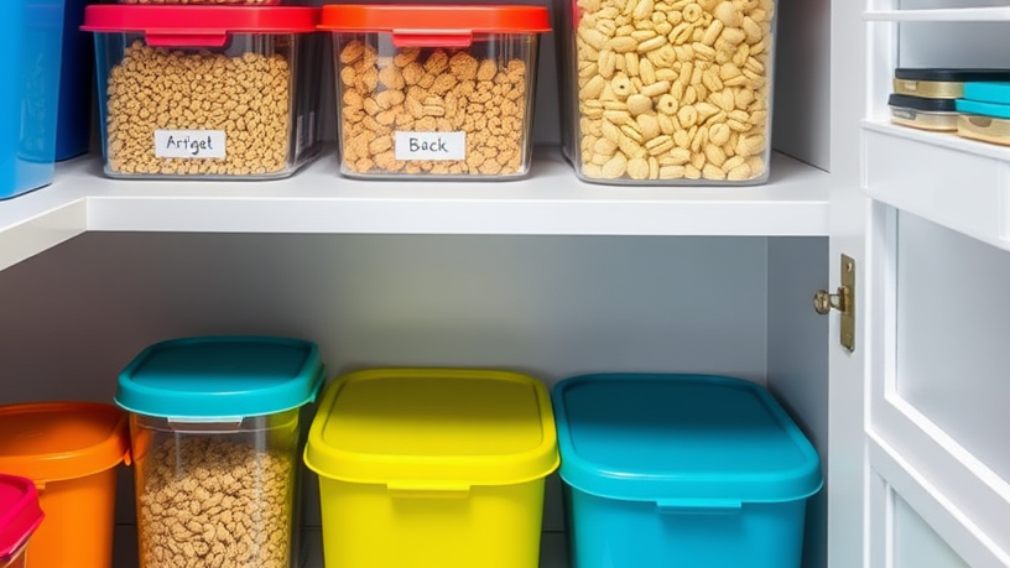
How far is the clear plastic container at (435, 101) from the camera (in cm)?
117.6
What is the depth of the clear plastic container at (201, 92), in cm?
118.4
